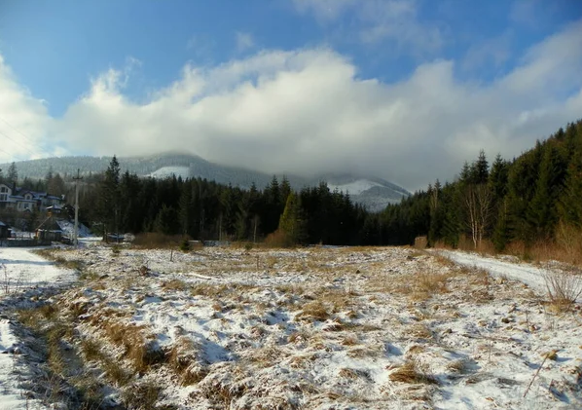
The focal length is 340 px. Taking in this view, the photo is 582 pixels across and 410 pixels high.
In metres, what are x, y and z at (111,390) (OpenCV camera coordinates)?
(-3.17, 3.26, 5.99)

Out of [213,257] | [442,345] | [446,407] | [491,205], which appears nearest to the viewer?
[446,407]

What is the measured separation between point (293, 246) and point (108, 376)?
38.6 metres

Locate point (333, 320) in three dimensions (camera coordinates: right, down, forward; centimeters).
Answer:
(102, 281, 822)

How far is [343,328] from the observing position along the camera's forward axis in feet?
25.4

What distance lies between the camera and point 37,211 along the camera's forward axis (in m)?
65.7

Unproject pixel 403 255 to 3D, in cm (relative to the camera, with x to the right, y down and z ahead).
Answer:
(848, 383, 2565)

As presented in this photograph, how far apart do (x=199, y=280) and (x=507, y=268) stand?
1417cm

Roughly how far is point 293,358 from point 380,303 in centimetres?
489

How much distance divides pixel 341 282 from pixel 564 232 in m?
12.3

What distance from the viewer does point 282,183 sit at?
73.1 m

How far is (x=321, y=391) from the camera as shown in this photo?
505 centimetres

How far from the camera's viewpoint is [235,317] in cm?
854

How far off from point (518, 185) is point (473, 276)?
34203 millimetres

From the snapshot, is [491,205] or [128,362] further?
[491,205]

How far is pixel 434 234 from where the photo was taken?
202ft

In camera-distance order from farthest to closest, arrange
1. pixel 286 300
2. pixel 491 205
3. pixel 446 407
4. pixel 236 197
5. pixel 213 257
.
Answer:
pixel 236 197, pixel 491 205, pixel 213 257, pixel 286 300, pixel 446 407

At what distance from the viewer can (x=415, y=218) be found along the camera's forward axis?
238ft

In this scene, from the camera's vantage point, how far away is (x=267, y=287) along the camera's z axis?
12495 millimetres

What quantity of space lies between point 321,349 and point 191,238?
5547 cm

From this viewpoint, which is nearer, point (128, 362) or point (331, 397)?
point (331, 397)

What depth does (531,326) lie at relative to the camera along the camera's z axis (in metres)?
7.12

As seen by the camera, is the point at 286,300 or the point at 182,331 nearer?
the point at 182,331
